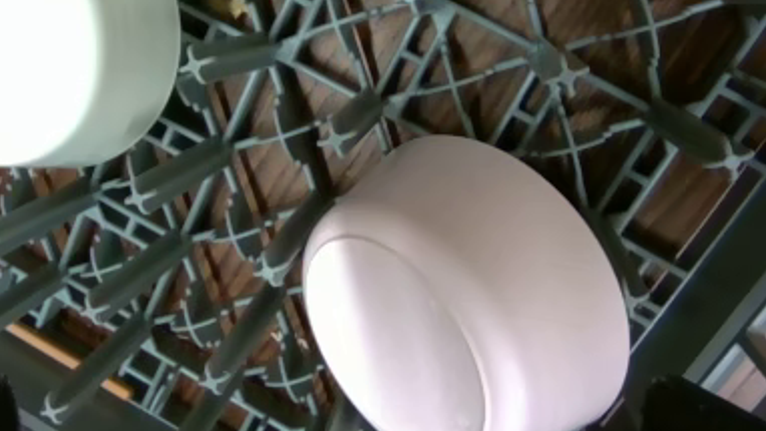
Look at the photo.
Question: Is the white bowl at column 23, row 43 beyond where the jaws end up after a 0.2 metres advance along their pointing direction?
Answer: no

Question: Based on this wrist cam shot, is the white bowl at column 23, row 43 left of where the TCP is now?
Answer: yes

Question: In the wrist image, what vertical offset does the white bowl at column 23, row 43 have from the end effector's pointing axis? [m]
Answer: up by 0.019 metres

